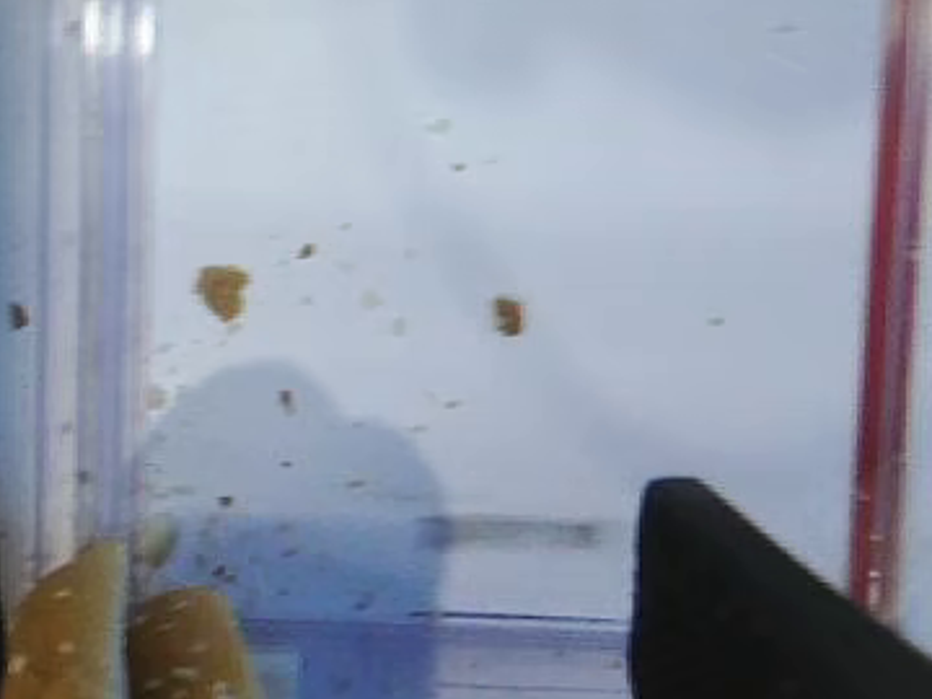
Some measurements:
### Which side border of the image, right or left, has more space between it and the red strip seen at (902, 133)?
left

### To get farther from the red strip seen at (902, 133), which way should the gripper slide sideways in the camera's view, right or left?
left

